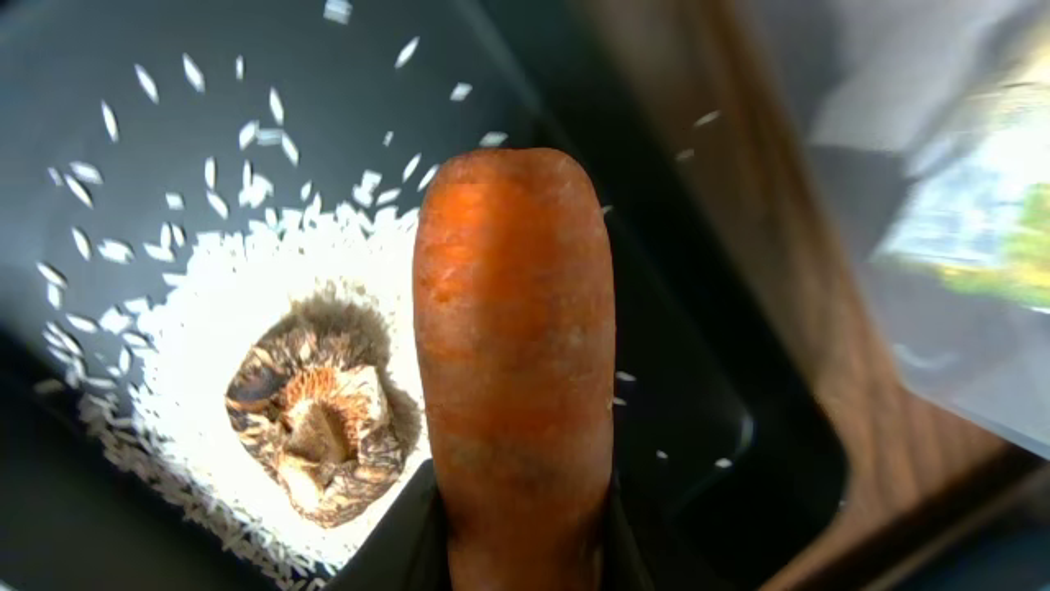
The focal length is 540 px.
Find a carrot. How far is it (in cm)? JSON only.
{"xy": [512, 273], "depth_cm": 7.2}
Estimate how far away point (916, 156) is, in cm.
19.4
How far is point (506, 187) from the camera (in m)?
0.074
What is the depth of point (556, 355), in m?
0.073
